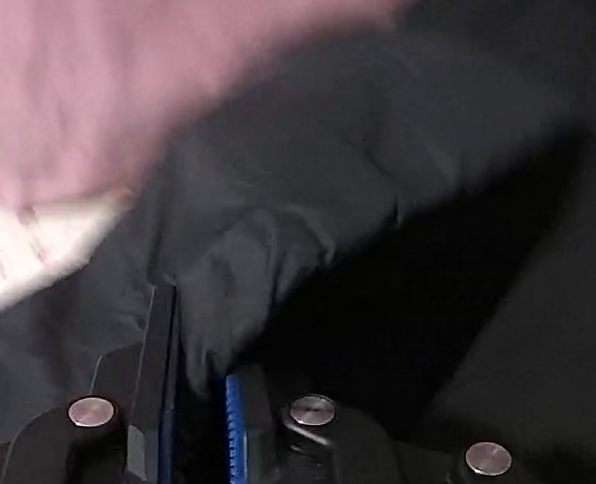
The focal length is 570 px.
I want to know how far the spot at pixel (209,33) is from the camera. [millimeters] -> Approximately 257 millimeters.
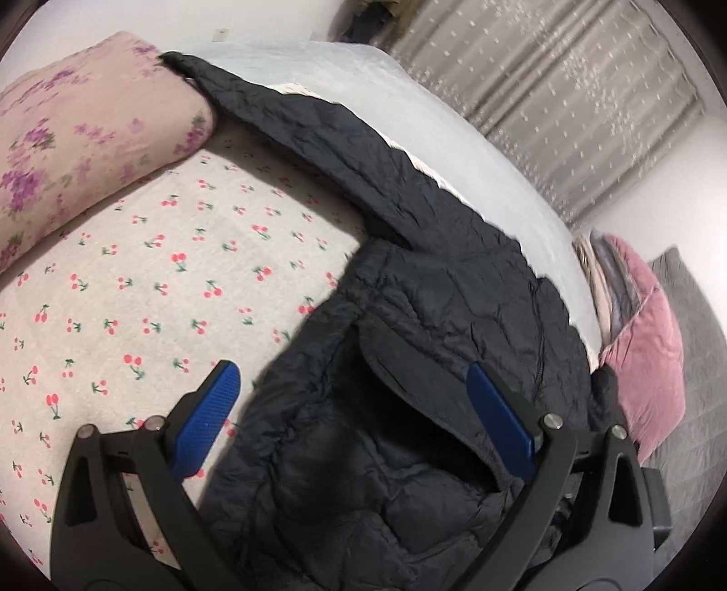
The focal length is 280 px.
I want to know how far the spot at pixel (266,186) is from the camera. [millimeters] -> Approximately 261 millimeters.
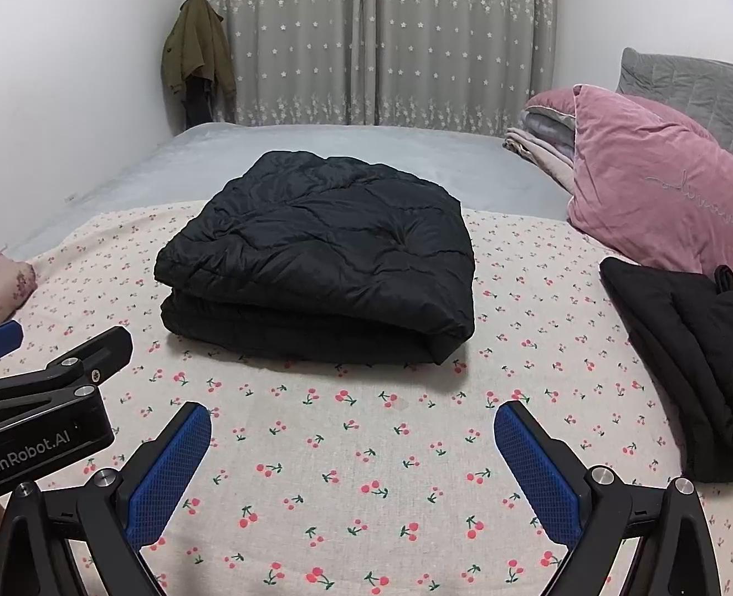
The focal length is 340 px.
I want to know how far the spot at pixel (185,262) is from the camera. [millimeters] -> Approximately 268 millimeters.
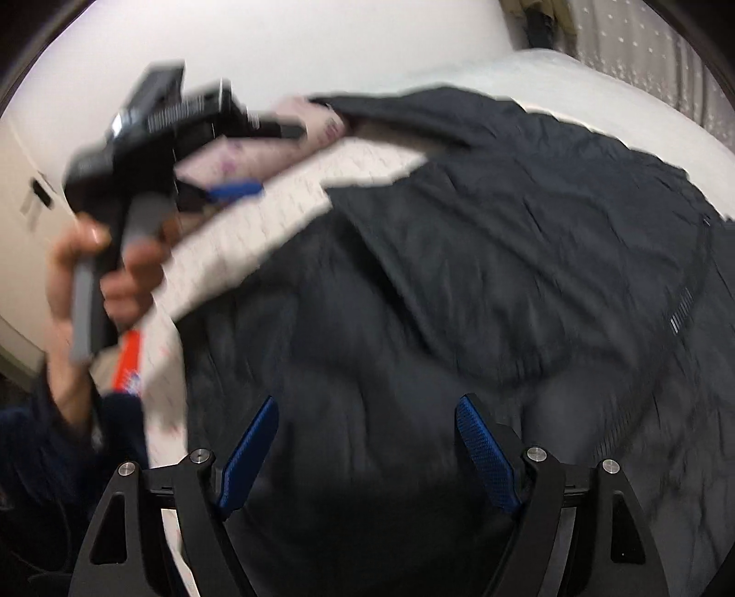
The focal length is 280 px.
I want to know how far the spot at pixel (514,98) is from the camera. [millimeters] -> Approximately 420 millimeters.
